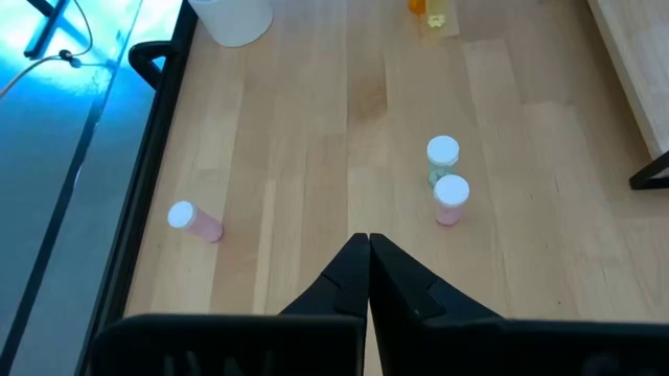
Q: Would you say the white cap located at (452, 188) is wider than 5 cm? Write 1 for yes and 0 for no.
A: 0
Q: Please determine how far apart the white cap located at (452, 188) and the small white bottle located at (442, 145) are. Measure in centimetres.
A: About 4.0 cm
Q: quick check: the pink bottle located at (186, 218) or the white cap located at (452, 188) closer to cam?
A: The white cap
